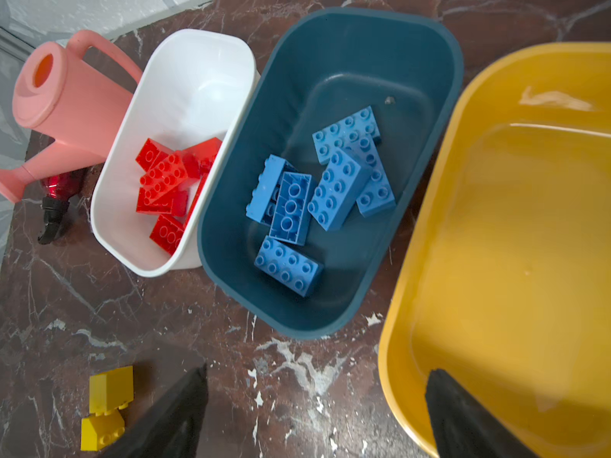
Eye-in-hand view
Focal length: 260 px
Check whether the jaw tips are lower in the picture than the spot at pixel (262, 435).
No
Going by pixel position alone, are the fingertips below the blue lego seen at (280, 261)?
Yes
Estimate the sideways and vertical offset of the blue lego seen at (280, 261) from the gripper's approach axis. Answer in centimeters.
Left 2.9 cm and down 5.1 cm
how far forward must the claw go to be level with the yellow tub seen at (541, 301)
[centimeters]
Roughly 8.6 cm
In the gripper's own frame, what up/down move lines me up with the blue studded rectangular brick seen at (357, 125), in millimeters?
Up 60 mm
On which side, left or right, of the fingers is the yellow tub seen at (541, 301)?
Right
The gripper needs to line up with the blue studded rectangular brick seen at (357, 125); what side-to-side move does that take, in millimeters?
Right 46 mm
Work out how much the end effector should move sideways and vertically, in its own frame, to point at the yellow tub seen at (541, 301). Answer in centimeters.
Right 17.1 cm and down 4.2 cm
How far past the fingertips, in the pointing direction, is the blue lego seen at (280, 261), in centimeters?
Roughly 15.3 cm
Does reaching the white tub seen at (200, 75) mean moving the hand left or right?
Left
